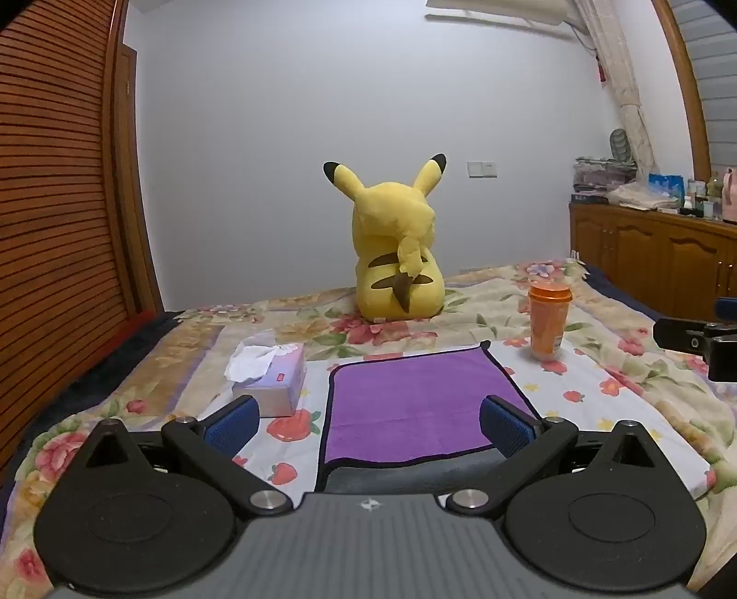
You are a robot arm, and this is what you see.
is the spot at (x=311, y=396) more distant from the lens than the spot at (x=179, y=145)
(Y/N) N.
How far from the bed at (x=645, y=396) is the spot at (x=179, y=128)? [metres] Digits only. 2.25
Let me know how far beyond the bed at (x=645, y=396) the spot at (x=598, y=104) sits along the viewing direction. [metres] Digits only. 1.13
